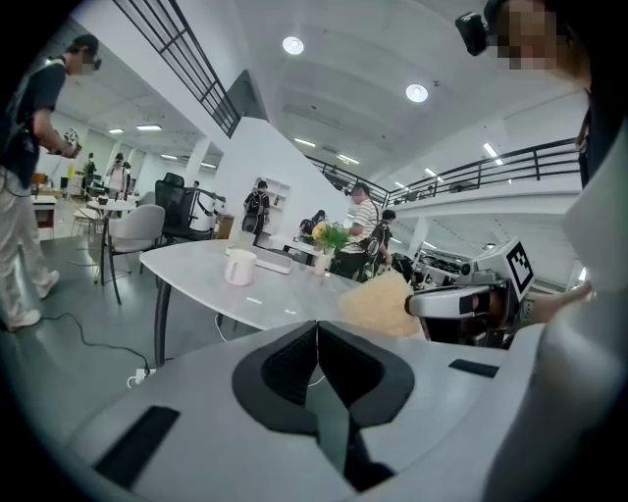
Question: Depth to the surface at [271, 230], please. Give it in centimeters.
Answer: 357.6

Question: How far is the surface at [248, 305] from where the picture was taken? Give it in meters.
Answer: 0.333

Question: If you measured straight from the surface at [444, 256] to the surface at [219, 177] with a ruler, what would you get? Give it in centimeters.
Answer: 602.9

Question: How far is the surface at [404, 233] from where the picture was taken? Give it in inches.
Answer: 173.9

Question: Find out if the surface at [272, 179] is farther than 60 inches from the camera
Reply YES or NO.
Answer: YES

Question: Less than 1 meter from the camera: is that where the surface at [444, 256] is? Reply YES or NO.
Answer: NO

